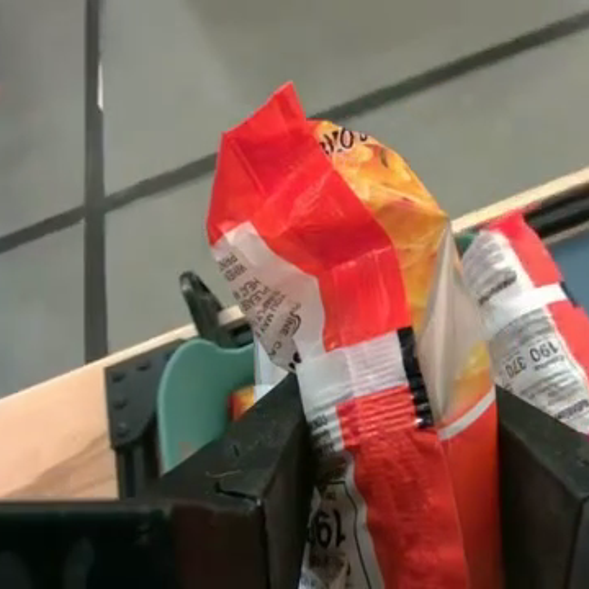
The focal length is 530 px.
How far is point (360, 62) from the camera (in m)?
1.684
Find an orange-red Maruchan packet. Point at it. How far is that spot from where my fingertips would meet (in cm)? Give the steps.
Where the fingertips would meet: at (385, 392), depth ≈ 11.0 cm
Orange-red Maruchan packet: at (329, 234), depth ≈ 8.8 cm
Ahead = object depth - fingertip depth = 8.8 - 11.0 = -2.2 cm
Right of the fingertips ≈ -1.1 cm
Down from the fingertips ≈ -3.0 cm
Distance = √(ahead² + right² + down²) = √((-2.2)² + (-1.1)² + (-3.0)²) = 3.9 cm
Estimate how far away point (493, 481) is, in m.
0.081
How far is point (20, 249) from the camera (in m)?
1.712
